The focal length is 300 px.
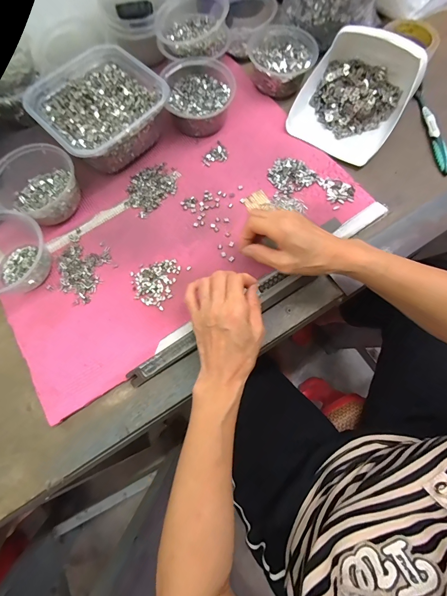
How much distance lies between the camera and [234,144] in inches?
19.17

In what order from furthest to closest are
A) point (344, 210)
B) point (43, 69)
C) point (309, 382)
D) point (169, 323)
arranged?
point (309, 382) → point (43, 69) → point (344, 210) → point (169, 323)

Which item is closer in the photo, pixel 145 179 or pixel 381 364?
pixel 145 179

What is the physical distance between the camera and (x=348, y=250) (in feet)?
1.10

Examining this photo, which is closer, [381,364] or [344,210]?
[344,210]

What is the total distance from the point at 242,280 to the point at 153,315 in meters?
0.14

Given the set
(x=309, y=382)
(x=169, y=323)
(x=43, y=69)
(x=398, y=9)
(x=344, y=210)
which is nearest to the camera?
(x=169, y=323)

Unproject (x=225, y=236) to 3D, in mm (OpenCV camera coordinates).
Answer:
(3, -88, 434)

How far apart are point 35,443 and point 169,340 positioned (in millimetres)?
201

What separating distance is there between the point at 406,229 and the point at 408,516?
349mm

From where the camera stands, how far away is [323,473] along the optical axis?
0.42 metres

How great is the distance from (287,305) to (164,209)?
23.0 centimetres

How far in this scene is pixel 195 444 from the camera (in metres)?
0.30

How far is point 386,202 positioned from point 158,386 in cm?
41.6

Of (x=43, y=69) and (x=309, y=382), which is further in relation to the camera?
(x=309, y=382)

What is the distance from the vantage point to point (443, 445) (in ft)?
0.92

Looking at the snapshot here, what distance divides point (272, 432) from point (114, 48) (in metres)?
0.67

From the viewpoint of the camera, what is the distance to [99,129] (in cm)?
46.8

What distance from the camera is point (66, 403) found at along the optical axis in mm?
371

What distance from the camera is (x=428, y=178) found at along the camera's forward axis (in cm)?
46.3

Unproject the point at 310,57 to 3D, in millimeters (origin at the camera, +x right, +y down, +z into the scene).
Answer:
(140, -386, 486)

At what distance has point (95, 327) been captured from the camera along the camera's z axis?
0.40m

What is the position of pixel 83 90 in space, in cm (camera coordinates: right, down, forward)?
(-21.7, -32.2, 47.1)
